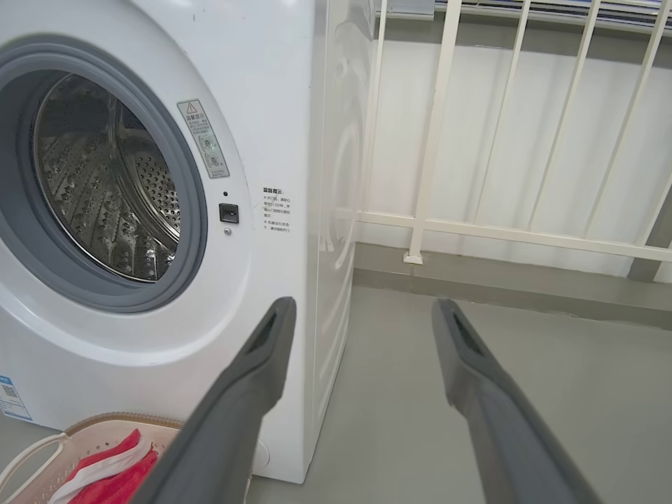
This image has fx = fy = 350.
Operator: Of pixel 120,203 and the white railing located at 437,140, which is a longer way from the camera?
Robot: the white railing located at 437,140
Operator: Of pixel 579,277 and pixel 38,460, which is a longer way from the camera?
Robot: pixel 579,277
Operator: Of pixel 19,431 and pixel 653,306, which is a longer way from the camera?
Robot: pixel 653,306
